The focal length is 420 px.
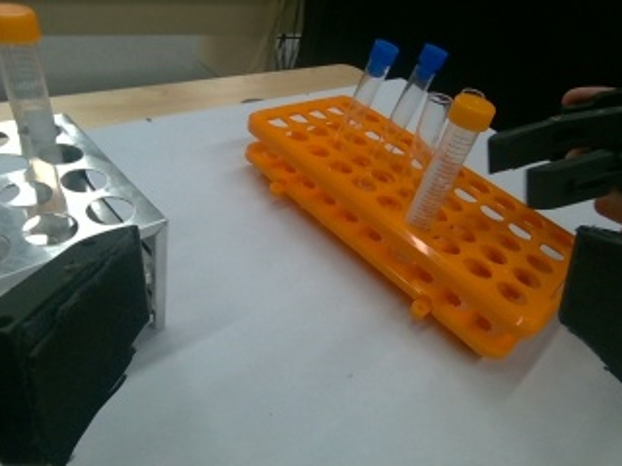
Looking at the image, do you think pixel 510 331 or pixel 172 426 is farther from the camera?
pixel 510 331

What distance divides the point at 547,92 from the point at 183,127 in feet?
3.181

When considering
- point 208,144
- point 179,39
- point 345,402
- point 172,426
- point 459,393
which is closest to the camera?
point 172,426

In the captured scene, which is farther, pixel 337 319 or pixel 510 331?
pixel 337 319

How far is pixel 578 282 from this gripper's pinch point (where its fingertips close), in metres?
0.053

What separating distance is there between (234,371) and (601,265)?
0.577ft

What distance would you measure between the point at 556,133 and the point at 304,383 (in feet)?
0.684

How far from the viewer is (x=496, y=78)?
1112mm

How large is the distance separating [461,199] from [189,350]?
0.210 meters

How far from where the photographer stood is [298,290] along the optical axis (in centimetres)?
26.7

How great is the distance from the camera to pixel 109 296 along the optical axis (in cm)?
7.4

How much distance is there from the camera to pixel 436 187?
23.8 centimetres

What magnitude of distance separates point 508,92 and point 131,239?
3.975ft

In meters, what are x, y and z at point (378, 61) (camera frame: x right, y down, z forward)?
(0.043, -0.111, 0.273)

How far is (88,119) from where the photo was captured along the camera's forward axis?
393mm

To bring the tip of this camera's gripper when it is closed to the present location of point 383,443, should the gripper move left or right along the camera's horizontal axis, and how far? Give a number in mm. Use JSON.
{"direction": "right", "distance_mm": 26}

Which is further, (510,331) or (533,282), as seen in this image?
(533,282)

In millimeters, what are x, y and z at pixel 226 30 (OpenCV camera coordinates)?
(-345, -829, 1713)

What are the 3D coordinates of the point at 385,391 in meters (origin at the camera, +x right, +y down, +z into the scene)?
(0.040, 0.085, 0.226)

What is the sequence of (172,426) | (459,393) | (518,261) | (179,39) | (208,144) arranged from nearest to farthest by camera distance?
1. (172,426)
2. (459,393)
3. (518,261)
4. (208,144)
5. (179,39)

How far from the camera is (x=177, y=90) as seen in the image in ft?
1.583

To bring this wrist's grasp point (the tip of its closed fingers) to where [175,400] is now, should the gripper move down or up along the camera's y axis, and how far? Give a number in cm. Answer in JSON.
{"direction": "down", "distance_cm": 7.6}

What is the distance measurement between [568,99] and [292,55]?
177.7 centimetres

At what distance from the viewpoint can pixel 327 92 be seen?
0.520 m

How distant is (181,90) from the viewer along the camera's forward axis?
484 mm

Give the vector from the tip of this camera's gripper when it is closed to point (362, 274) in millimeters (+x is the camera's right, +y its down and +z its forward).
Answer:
(26, 27, 179)

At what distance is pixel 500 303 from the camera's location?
22.6 centimetres
